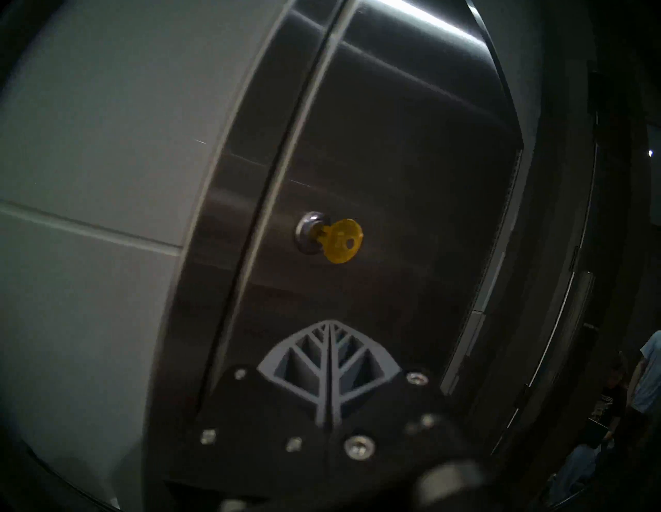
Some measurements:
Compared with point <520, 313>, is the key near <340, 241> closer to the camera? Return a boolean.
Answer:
True
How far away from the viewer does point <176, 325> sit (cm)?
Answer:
~10.1cm
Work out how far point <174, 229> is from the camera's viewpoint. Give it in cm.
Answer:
~9.5cm
